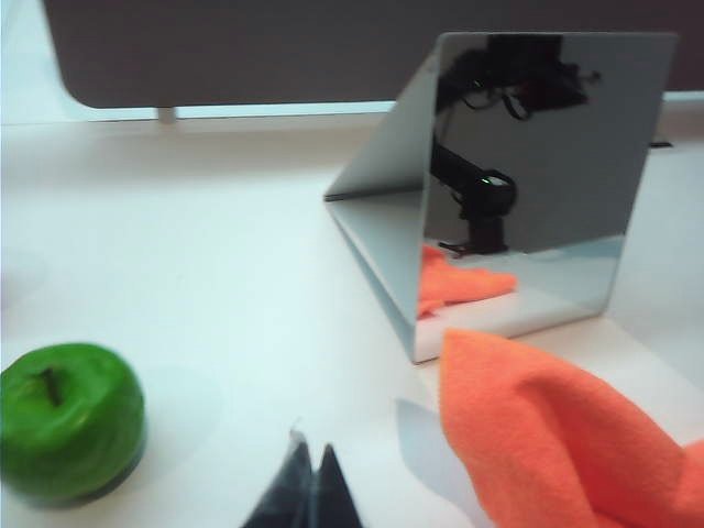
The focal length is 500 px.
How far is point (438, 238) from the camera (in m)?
0.349
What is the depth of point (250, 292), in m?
0.419
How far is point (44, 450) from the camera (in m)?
0.244
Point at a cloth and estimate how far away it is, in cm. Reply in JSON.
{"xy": [550, 428], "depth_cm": 25.1}
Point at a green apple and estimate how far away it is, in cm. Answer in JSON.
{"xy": [68, 420], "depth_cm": 25.1}
